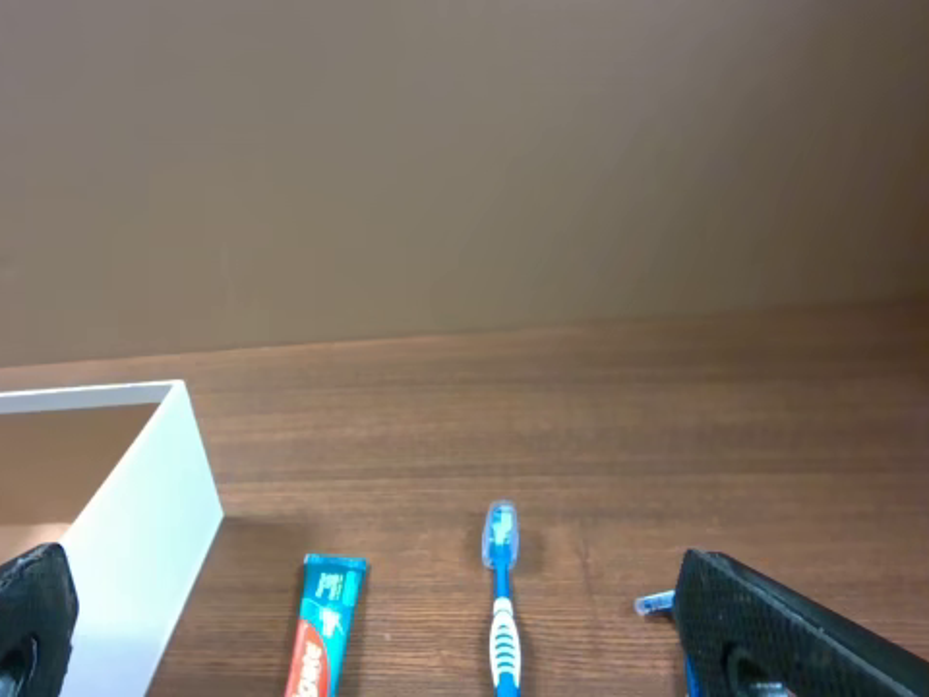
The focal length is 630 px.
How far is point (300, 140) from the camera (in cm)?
55.2
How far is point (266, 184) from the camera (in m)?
0.573
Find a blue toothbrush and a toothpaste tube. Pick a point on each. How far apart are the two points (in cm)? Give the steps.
Blue toothbrush: at (502, 514), depth ≈ 34.5 cm
Toothpaste tube: at (333, 572), depth ≈ 33.7 cm
Offset in the image plane ≈ 9.6 cm
Depth offset = 34.5 − 33.7 = 0.8 cm
Distance = √(offset in the image plane² + depth offset²) = √(9.6² + 0.8²) = 9.6 cm
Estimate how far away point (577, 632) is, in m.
0.300
